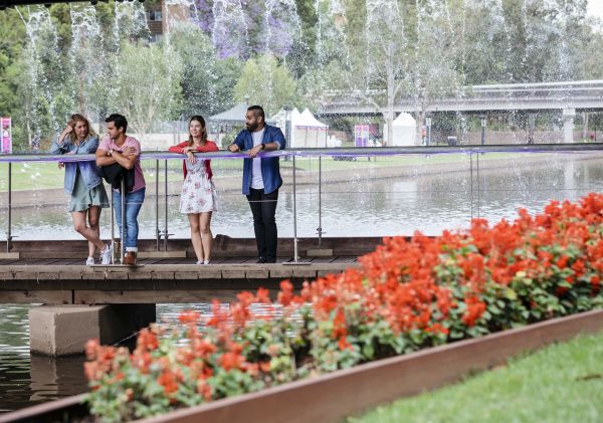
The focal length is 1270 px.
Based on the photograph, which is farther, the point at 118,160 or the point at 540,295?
the point at 118,160

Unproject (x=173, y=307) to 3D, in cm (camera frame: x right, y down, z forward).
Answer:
(-176, 132, 1747)

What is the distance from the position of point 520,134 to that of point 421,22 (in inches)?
261

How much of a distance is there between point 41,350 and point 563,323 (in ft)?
23.8

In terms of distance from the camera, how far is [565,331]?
26.3 ft

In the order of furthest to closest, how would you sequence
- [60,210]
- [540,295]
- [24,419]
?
[60,210]
[540,295]
[24,419]

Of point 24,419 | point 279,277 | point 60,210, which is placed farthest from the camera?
point 60,210

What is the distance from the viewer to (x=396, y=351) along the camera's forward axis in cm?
732

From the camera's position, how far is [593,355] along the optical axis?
7543 millimetres

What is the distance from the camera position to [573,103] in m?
49.0

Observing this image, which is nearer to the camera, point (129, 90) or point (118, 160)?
point (118, 160)

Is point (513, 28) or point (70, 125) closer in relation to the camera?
point (70, 125)

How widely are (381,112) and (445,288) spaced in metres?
46.1

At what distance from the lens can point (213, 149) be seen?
13.4m

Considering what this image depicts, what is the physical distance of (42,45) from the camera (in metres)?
54.6

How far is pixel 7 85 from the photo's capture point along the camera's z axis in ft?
171

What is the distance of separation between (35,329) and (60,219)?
19326mm

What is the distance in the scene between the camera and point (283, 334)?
295 inches

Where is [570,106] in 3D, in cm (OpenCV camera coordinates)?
(1041, -409, 4928)

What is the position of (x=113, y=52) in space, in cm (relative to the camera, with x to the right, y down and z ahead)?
(-846, -713, 5712)

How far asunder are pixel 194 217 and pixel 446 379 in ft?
22.5

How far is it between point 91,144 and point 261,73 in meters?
41.0

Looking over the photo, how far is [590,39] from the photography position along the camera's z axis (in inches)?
2057
